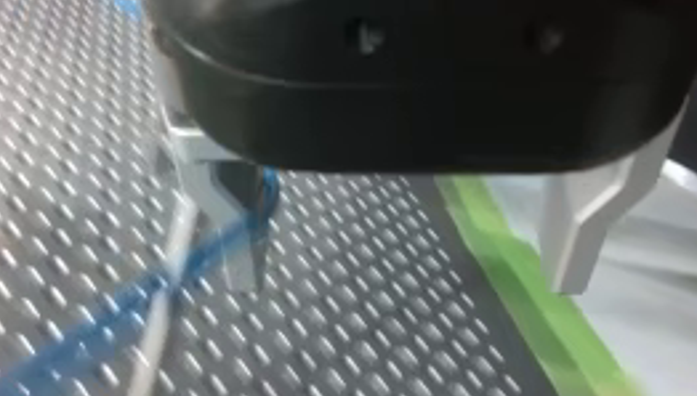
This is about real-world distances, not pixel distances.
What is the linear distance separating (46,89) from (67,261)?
0.530 feet

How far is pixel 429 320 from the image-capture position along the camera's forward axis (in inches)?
15.29

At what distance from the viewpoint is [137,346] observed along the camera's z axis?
30.6cm

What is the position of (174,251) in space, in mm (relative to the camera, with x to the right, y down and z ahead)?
(-79, 24, 367)

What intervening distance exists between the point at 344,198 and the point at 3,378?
234mm

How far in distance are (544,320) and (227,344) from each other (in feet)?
0.599

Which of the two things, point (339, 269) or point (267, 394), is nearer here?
point (267, 394)

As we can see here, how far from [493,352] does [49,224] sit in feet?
0.696

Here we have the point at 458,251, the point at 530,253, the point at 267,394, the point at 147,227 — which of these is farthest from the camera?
the point at 530,253

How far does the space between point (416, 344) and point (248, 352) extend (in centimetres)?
8.5

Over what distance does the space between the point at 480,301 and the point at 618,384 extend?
0.257 feet

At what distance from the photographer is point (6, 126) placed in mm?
413

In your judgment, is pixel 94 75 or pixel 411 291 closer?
pixel 411 291

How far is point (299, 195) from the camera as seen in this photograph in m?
0.454

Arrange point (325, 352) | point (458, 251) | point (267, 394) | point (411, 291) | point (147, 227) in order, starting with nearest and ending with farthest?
point (267, 394), point (325, 352), point (147, 227), point (411, 291), point (458, 251)

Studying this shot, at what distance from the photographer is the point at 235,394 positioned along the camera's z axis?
0.302m

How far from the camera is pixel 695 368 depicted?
17.41 inches

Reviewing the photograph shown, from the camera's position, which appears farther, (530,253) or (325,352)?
(530,253)

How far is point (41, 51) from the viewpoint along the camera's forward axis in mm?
498

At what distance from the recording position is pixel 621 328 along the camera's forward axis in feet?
1.480

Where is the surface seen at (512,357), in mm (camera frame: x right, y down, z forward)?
(78, 77, 385)

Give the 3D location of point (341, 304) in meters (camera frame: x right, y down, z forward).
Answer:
(-0.003, 0.050, 0.375)

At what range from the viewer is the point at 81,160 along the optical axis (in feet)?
1.335
